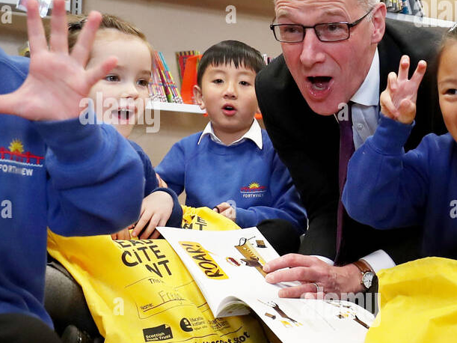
How far is the man's eyeglasses @ column 319, row 29 from where the picture was taken?
[A] 5.84m [B] 11.90m [C] 1.41m [D] 2.87m
[C] 1.41m
